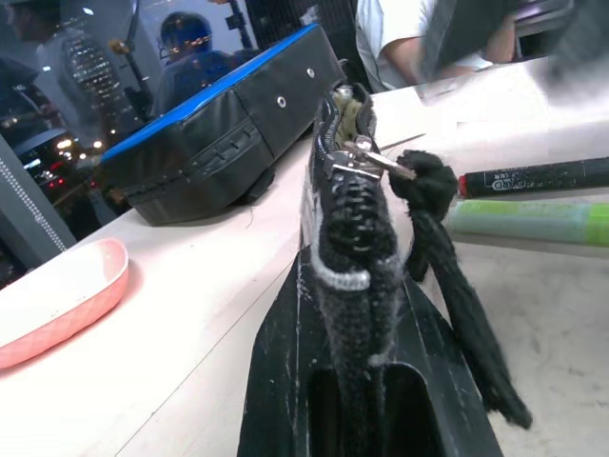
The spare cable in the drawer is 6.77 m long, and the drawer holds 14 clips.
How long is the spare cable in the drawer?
6.77 m
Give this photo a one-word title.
Zipper
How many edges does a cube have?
12 edges
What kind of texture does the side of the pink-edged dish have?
The side of the dish has a raised, criss-cross textured pattern.
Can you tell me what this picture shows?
A gripper holds a dark zippered item with a black cord pull over a white table, with a black padded object, a pink-edged dish and pens nearby, beside a window with city lights at night.
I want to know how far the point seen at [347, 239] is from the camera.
5.8 cm
